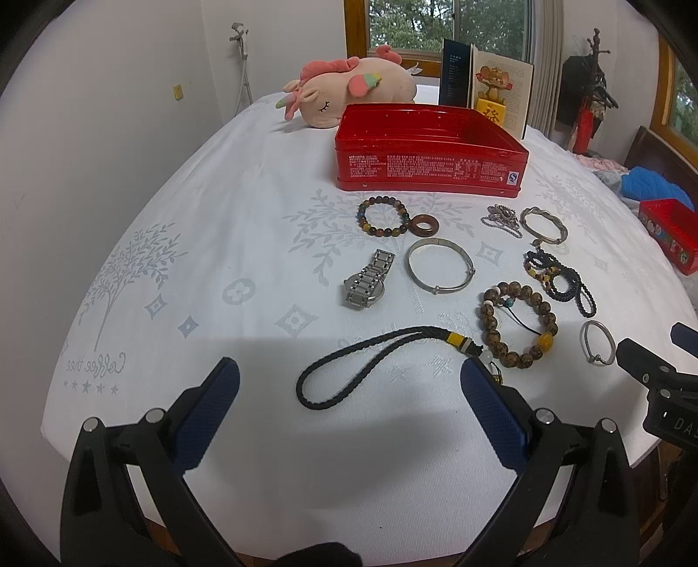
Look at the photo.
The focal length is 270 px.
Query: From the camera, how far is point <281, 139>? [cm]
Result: 48.4 centimeters
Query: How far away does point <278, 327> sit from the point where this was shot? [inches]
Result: 7.9 inches
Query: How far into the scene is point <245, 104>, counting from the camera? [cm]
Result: 147.4 centimeters
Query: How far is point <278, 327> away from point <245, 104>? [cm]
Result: 196.0 centimeters
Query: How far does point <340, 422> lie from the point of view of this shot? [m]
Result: 0.152 meters
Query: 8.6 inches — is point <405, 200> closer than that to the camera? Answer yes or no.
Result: no
